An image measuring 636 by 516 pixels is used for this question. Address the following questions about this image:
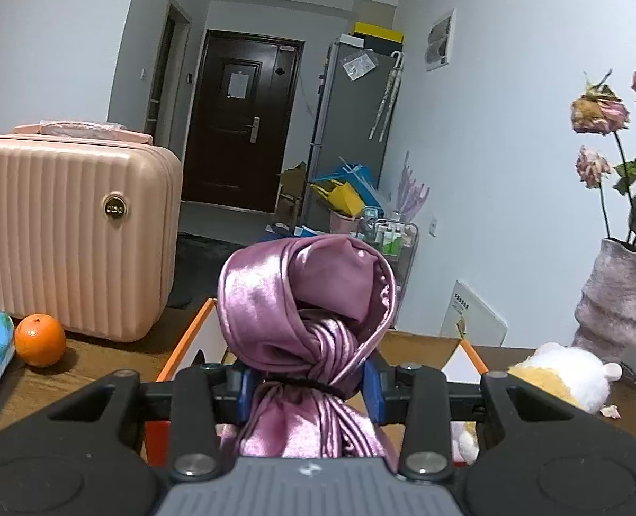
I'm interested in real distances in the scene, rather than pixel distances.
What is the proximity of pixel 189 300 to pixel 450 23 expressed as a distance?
192.5 centimetres

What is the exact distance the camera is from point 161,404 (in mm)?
96

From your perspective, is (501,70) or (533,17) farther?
(501,70)

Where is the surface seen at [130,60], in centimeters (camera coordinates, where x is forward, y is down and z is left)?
(233.9, -140.8, 133.6)

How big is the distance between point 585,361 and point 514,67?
4.677 feet

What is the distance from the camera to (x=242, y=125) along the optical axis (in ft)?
14.62

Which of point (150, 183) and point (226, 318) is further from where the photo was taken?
point (150, 183)

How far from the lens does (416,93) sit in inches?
93.08

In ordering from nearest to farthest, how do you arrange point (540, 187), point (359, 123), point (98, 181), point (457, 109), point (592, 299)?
1. point (98, 181)
2. point (592, 299)
3. point (540, 187)
4. point (457, 109)
5. point (359, 123)

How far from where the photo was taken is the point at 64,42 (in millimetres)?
2008

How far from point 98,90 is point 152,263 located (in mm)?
2432

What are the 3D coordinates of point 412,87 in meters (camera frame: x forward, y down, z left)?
(2.473, -1.163, -0.646)

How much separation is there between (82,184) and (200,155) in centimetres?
446.2

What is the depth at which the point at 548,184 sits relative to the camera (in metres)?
1.04

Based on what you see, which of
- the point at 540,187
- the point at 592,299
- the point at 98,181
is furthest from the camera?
the point at 540,187

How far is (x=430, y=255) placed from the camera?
187.7 centimetres

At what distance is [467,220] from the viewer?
1.55m

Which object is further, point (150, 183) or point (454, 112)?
point (454, 112)

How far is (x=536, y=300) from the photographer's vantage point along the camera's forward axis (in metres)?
1.04

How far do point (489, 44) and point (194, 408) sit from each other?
6.010 feet

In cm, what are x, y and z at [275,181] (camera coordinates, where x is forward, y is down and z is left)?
(471.5, -92.0, 51.1)

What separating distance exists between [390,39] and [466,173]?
1801 mm

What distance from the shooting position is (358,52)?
269.8 centimetres
